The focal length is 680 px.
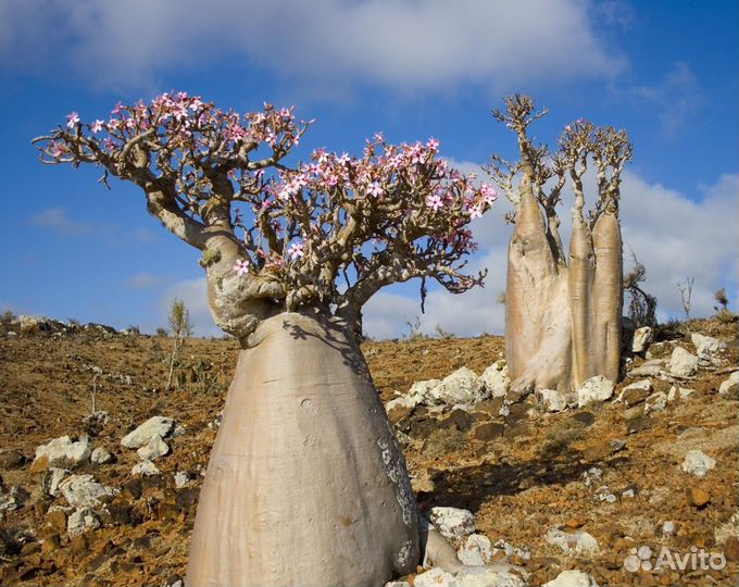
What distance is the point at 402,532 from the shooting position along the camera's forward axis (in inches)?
174

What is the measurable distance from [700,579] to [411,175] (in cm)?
300

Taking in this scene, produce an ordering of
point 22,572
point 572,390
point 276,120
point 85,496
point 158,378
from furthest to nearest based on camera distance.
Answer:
point 158,378
point 572,390
point 85,496
point 22,572
point 276,120

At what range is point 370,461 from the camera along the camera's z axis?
171 inches

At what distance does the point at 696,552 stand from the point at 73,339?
57.7 feet

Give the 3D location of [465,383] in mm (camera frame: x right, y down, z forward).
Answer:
(1493, 1392, 10625)

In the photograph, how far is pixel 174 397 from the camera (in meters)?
13.9

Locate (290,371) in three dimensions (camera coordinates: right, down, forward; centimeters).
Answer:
(-50, 49, 431)

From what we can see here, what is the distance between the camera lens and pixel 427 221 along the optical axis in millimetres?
4664

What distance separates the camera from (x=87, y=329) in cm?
2189

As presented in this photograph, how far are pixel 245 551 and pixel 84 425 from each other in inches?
319

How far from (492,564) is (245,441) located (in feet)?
5.76

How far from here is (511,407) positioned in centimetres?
989

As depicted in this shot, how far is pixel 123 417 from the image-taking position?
12.1 m

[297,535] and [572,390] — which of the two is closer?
[297,535]

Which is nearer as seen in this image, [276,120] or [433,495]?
[276,120]

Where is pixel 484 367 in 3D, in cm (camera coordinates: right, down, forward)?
(217, 141, 1298)

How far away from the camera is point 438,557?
4.55 metres

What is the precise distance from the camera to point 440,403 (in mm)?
10648

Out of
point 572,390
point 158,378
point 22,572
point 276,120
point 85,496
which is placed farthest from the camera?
point 158,378

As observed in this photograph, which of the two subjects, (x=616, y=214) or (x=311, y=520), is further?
(x=616, y=214)

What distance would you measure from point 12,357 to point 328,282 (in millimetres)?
13329

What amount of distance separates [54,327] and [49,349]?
4.07 meters
